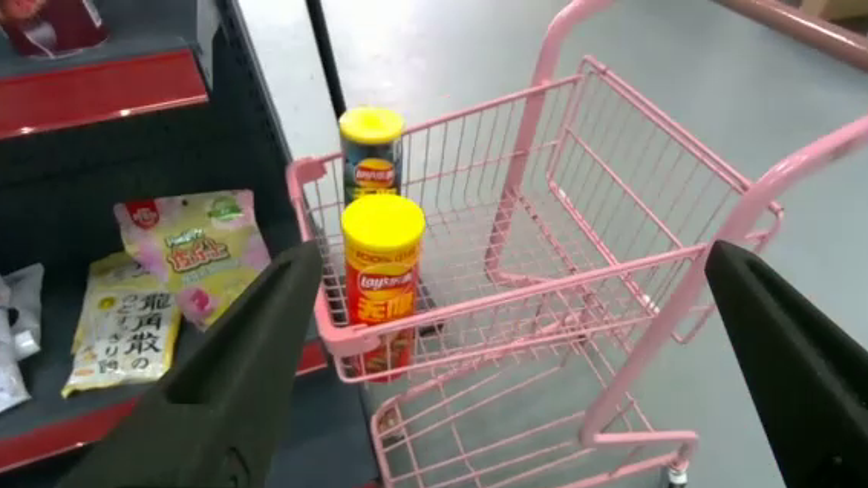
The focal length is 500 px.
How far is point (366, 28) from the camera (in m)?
2.692
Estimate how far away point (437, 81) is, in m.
2.408
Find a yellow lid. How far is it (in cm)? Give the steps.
Pixel: (371, 124)
Edge pixels: (340, 126), (403, 126)
Span in the image = 403 - 340 = 63 px
True span ≈ 6.7 cm
Depth = focal length * true span / span in the image = 500 * 6.7 / 63 = 53.2 cm
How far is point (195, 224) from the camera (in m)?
0.641
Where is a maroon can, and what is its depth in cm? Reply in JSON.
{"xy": [54, 28], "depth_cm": 37.2}
